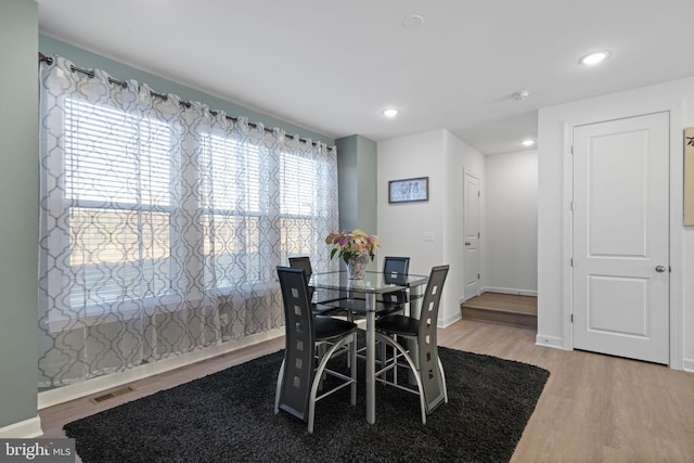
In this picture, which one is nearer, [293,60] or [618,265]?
[293,60]

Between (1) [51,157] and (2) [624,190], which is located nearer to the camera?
(1) [51,157]

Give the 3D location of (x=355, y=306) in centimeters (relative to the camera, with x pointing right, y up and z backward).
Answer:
(6, -57, -259)

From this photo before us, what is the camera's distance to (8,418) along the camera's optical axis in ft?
6.22

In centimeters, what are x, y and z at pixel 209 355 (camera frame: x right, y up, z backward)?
(-132, -119, -325)

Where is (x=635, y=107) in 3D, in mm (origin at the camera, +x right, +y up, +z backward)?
(2666, 1140, -3107)

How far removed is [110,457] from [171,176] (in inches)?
79.7

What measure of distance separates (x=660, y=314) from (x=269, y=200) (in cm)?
388

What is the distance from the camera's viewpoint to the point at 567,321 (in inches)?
135

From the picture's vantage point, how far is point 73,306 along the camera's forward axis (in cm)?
234

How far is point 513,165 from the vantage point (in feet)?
18.3

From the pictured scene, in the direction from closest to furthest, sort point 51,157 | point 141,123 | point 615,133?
point 51,157 → point 141,123 → point 615,133

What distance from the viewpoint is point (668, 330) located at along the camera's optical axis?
2965 mm

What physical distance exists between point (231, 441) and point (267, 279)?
192cm

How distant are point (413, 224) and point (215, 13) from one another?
3.31 m

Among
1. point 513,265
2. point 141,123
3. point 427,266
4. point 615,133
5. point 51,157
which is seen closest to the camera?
point 51,157

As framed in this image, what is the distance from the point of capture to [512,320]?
4.39 metres

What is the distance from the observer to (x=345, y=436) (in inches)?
76.1

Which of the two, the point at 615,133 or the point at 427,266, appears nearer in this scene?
the point at 615,133

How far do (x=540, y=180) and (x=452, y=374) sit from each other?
2.27m

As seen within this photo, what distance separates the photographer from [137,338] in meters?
2.68

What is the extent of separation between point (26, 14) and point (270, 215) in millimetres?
2307

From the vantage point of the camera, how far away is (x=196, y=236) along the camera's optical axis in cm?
304
